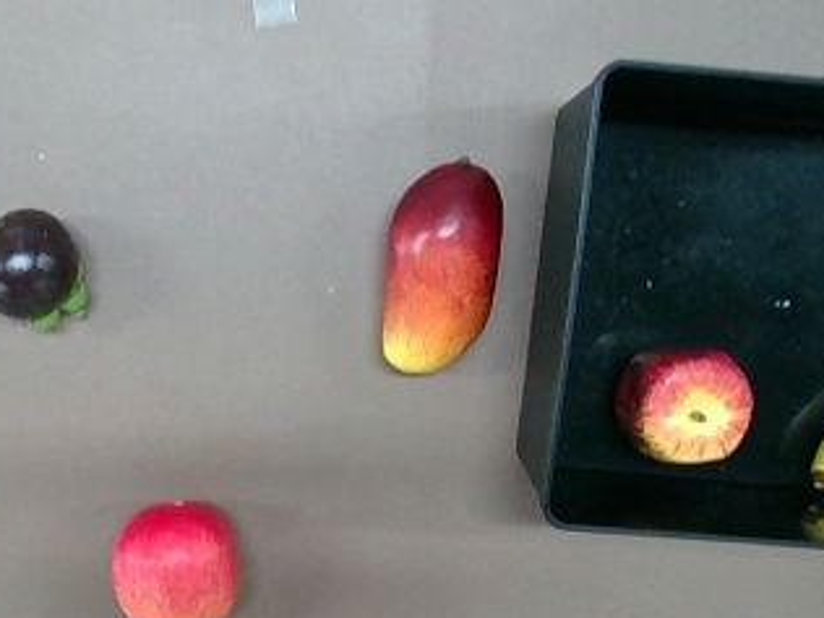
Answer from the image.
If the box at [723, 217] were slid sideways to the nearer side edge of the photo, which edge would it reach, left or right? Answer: right
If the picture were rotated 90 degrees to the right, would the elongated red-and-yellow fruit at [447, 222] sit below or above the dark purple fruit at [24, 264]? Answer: below
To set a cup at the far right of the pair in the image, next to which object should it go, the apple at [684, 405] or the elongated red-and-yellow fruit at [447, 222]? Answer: the apple
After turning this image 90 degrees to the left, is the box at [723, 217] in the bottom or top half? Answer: top
